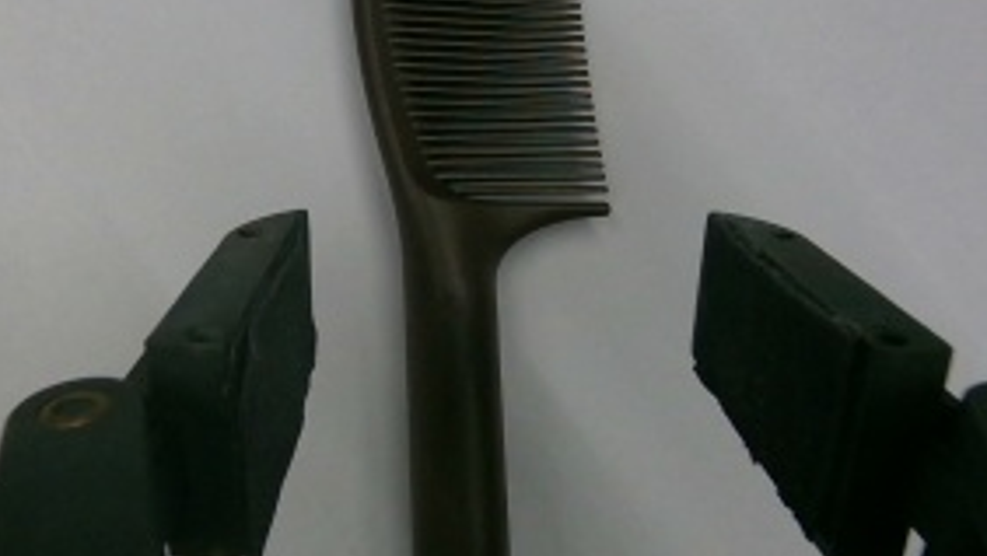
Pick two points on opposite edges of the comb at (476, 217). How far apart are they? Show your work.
Actual size ≈ 4.6 cm
Edges: (397, 225), (606, 205)
Size in pixels = √((606 − 397)² + (225 − 205)²) = 210 px
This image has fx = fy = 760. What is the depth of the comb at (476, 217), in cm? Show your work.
Distance = focal length × actual size / size in pixels = 760 × 4.6 / 210 = 16.6 cm
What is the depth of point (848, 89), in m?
0.18
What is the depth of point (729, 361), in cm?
9.5
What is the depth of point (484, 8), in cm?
16.8
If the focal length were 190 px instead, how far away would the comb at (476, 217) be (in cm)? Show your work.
Distance = focal length × actual size / size in pixels = 190 × 4.6 / 210 = 4.2 cm
